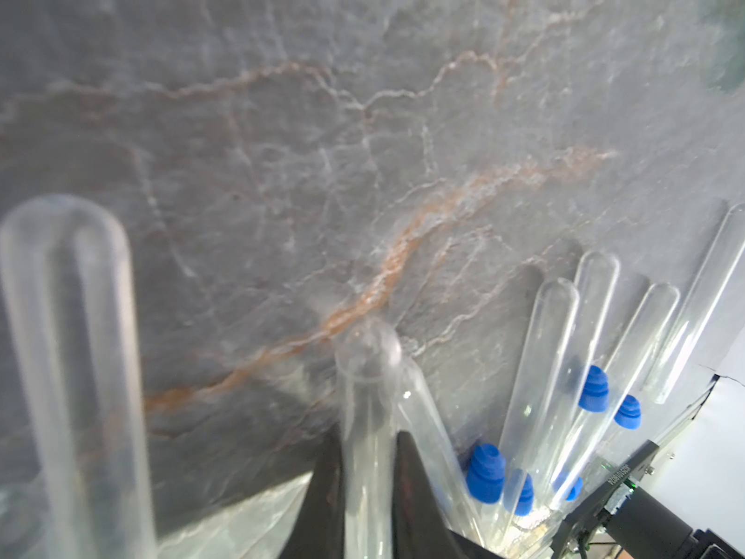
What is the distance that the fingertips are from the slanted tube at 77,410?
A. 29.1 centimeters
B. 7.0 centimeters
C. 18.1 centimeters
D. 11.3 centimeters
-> B
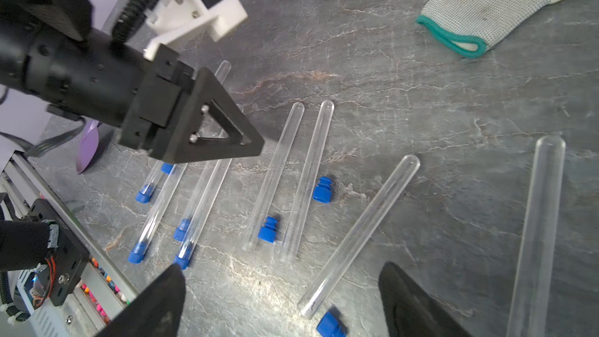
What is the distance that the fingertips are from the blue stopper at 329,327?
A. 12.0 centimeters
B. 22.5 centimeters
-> A
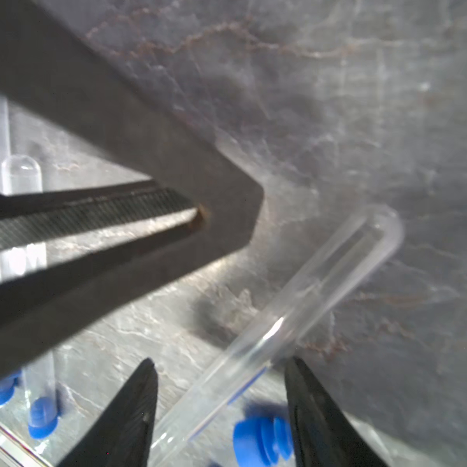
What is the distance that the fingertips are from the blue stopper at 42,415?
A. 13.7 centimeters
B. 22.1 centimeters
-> A
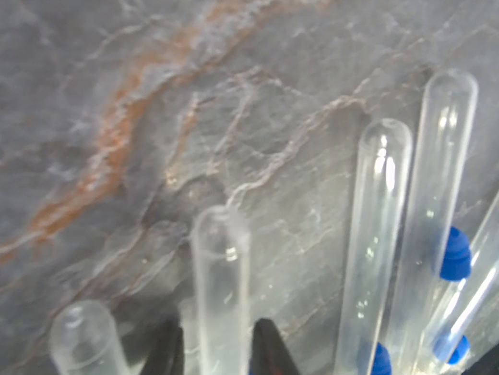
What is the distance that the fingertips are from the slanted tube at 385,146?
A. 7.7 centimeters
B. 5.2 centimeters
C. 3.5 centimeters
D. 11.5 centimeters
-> A
